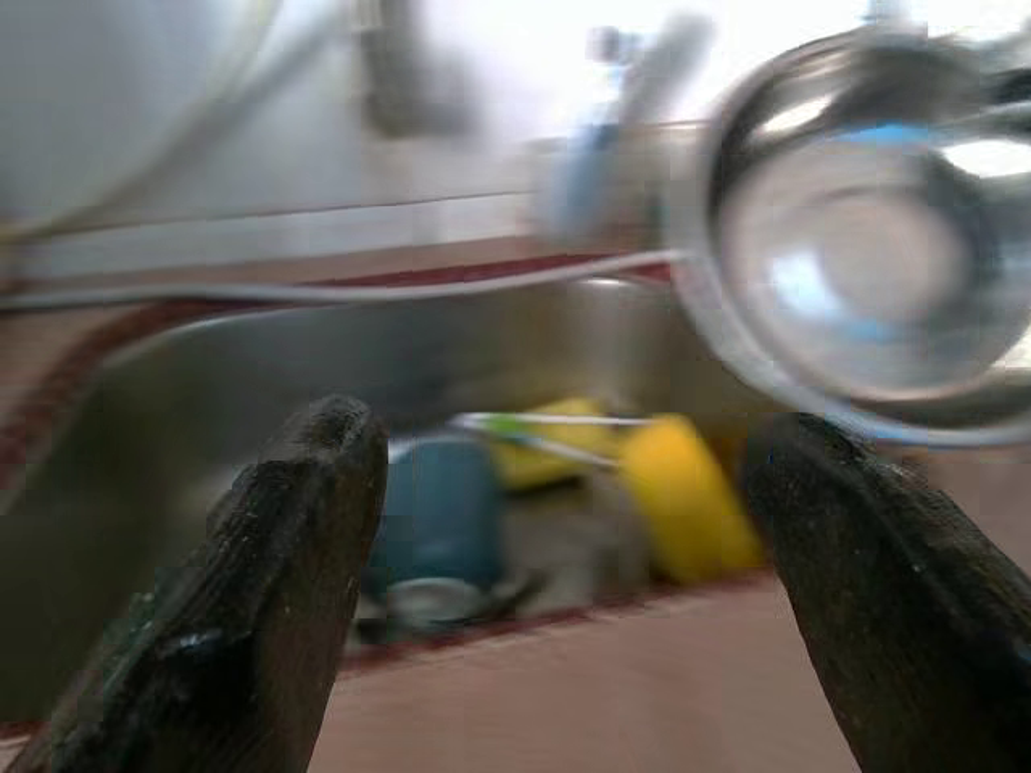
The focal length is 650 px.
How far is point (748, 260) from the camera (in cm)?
21.3
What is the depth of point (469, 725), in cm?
17.8
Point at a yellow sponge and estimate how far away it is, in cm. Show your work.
Pixel: (703, 535)
Edges: (648, 521), (727, 481)
Apparent size = sqrt((727 - 648)^2 + (521 - 481)^2) = 89 px
Actual size: about 5.1 cm
Distance = focal length * actual size / apparent size = 650 * 5.1 / 89 = 37.2 cm
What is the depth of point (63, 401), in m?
0.35
